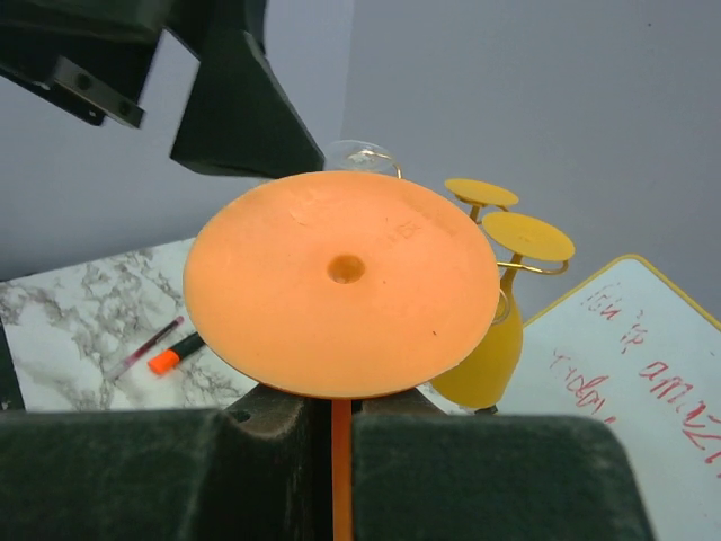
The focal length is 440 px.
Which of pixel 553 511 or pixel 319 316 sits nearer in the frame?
pixel 553 511

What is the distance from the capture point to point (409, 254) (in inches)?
4.12

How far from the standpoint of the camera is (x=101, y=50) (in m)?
0.178

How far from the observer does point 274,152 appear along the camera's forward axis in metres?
0.179

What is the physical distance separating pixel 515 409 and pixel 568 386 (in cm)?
7.6

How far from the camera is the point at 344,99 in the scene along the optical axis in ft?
3.285

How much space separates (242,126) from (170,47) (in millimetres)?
657

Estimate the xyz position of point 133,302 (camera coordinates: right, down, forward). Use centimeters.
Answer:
(-36.7, 4.6, 69.9)

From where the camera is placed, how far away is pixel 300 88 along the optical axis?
0.911 meters

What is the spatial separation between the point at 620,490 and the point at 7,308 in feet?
2.721

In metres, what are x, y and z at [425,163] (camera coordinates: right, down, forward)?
(0.123, -0.220, 0.884)

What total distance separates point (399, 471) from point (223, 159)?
0.586ft

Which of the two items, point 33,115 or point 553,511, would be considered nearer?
point 553,511

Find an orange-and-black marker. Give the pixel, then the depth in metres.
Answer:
(175,355), 0.611 metres

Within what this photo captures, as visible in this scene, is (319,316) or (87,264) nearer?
(319,316)

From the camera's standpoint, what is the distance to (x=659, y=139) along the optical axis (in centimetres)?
56.7

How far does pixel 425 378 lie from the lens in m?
0.085

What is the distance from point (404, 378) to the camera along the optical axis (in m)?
0.085
